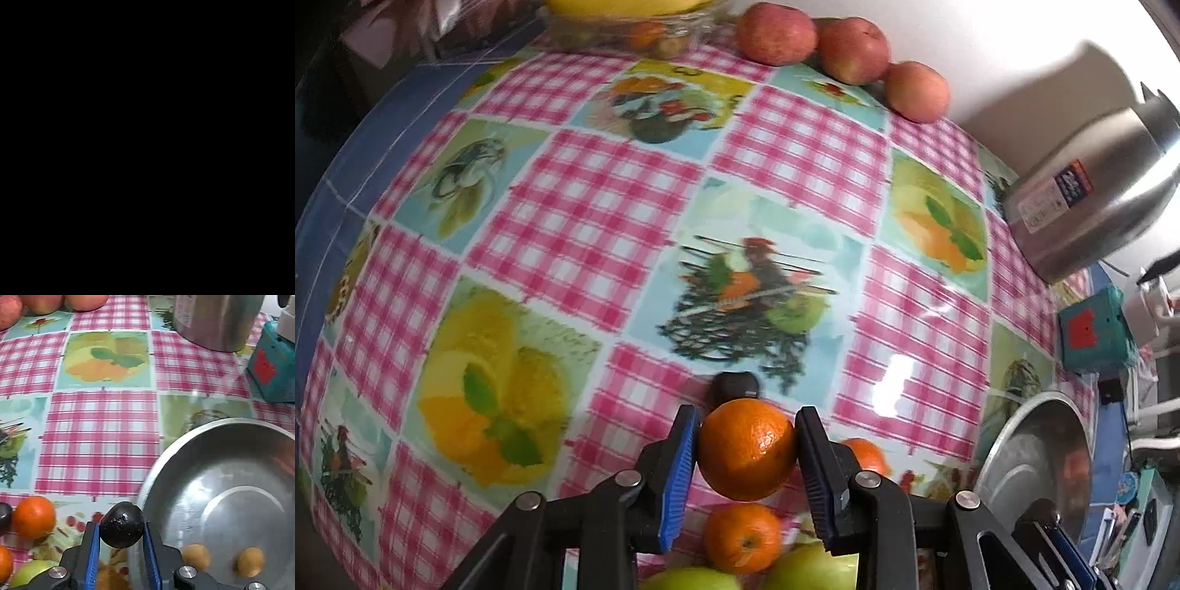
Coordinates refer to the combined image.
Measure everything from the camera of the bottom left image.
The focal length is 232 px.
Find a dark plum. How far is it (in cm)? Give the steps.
Location: (121, 525)
Edge pixels: (105, 543), (140, 508)
Size in pixels = √((140 - 105)² + (543 - 508)²) = 49 px
True size ≈ 2.6 cm
Depth = focal length × true size / size in pixels = 232 × 2.6 / 49 = 12.3 cm
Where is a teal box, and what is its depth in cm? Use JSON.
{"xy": [285, 368], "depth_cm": 18.7}
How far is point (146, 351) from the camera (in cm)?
27.5
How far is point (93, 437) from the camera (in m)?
0.234
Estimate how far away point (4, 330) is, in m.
0.325
